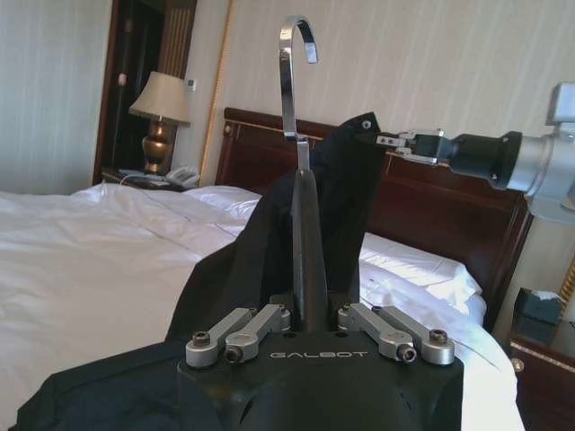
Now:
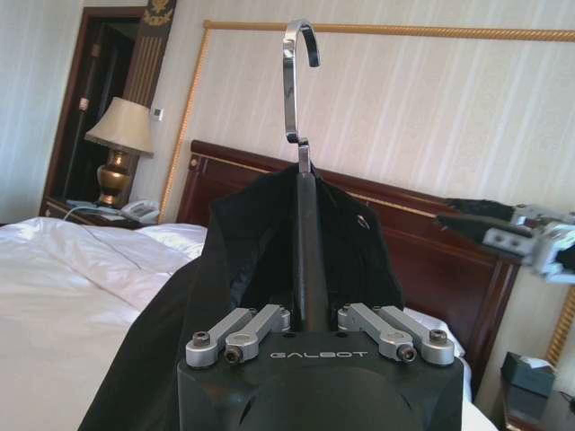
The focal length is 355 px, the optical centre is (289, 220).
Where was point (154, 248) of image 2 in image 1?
[200, 206]
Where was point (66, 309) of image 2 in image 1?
[140, 251]
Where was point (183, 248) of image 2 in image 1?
[224, 206]
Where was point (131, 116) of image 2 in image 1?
[168, 88]
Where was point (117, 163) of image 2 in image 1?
[158, 134]
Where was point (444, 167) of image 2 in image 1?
[465, 119]
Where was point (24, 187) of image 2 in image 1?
[77, 161]
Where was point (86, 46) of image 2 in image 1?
[120, 22]
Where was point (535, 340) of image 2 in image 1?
[550, 278]
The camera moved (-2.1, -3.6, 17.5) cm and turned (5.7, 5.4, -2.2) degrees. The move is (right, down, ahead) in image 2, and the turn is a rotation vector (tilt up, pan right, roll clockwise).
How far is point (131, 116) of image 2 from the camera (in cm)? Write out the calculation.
In image 1: (168, 88)
Lens distortion: small
Without the rotation = (168, 88) rotated by (-5.7, -5.4, 2.2) degrees = (139, 118)
Shift in x = 139 - 131 = 8 px, too small to triangulate
Depth by eye ≈ 230.9 cm
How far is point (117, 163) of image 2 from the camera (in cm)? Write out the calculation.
In image 1: (158, 134)
Lens distortion: small
Without the rotation = (158, 134) rotated by (-5.7, -5.4, 2.2) degrees = (124, 162)
Shift in x = 124 - 117 = 7 px, too small to triangulate
Depth by eye ≈ 240.9 cm
